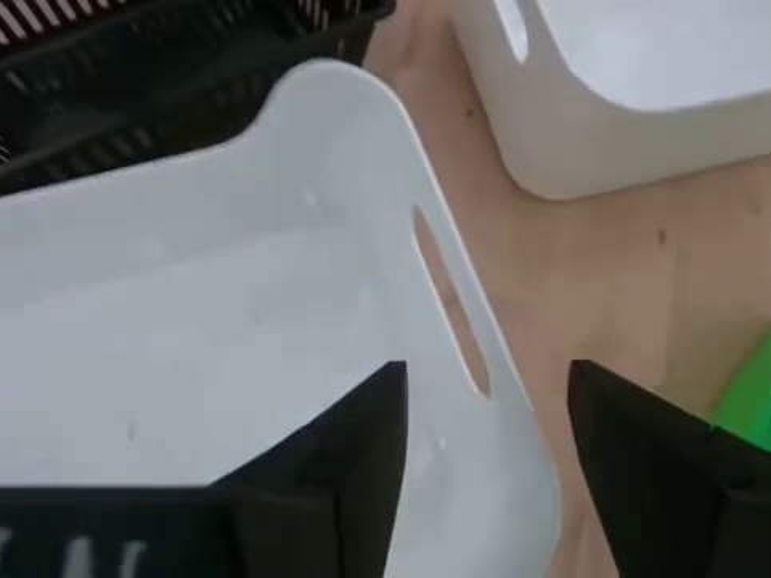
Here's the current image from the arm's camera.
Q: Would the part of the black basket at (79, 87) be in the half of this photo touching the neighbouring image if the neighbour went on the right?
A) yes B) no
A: B
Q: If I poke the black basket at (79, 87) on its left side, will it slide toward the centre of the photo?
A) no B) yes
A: B
